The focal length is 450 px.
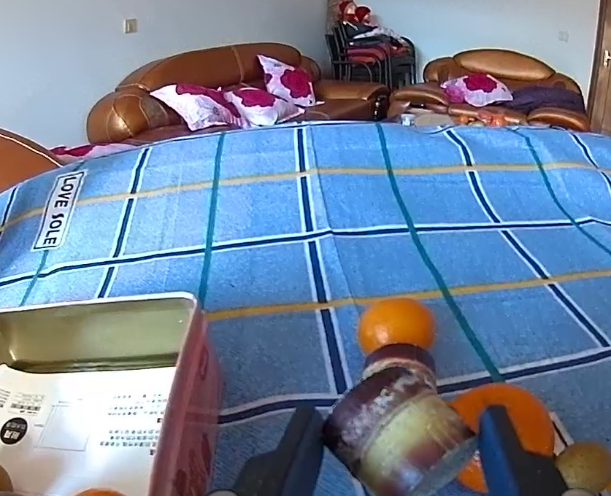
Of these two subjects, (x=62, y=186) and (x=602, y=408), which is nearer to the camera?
(x=602, y=408)

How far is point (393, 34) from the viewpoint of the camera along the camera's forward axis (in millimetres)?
3934

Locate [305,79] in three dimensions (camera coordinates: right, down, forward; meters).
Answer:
(-0.042, -1.225, 3.108)

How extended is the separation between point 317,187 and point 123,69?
101.69 inches

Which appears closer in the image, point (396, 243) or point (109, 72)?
point (396, 243)

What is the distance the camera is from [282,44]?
11.480ft

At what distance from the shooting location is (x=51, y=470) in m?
0.17

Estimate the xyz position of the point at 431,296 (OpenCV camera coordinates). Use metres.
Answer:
(0.078, 0.030, 0.270)

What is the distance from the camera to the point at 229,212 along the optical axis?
0.36 metres

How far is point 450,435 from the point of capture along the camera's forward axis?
0.10m

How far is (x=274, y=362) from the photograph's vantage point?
227 millimetres

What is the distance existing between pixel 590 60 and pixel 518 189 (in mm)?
3991

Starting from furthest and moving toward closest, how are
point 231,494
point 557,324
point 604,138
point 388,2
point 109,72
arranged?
point 388,2 → point 109,72 → point 604,138 → point 557,324 → point 231,494

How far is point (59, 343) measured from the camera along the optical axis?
0.22m

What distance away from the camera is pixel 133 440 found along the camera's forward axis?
0.18m

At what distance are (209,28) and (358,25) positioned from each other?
4.721ft

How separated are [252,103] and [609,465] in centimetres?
257.2

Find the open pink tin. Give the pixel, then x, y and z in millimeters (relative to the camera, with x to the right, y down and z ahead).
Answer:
(85, 309), at (-116, 28, 211)
